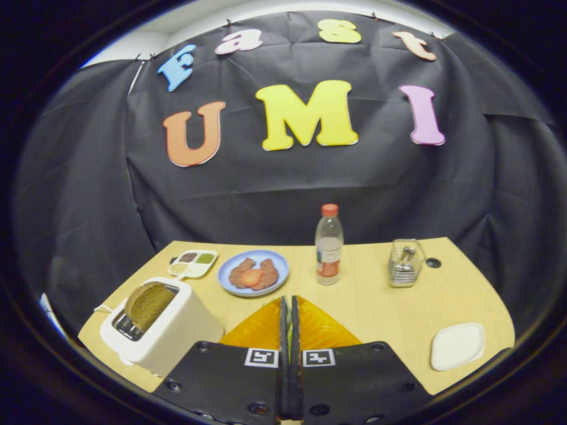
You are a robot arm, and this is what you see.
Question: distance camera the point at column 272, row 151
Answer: 27.1 inches.

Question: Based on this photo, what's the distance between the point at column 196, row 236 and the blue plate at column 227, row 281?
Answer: 17.5 inches.

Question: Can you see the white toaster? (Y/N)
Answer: Y.

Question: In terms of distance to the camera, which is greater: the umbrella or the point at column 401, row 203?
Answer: I can't spot any umbrella.

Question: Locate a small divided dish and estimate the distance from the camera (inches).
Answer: column 194, row 263, 22.6 inches

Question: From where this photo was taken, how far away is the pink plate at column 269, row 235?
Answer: I can't tell, because I don't see any pink plate.

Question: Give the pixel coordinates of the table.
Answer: column 383, row 307

